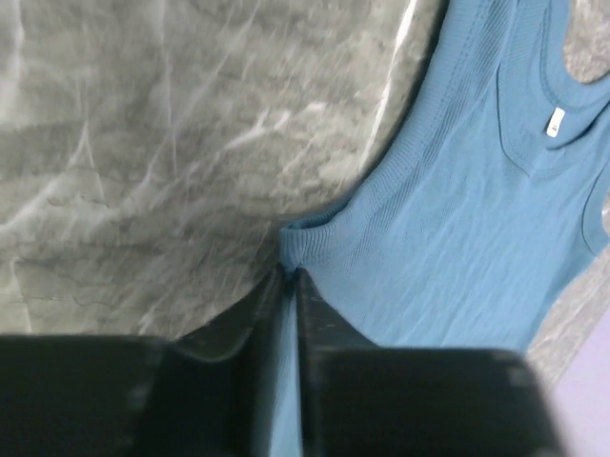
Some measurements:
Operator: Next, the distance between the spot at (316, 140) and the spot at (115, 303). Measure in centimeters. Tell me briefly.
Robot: approx 9.5 cm
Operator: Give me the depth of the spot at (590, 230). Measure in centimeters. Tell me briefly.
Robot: Estimated at 34.4 cm.
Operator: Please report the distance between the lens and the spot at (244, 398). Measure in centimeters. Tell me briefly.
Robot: 6.0 cm from the camera.
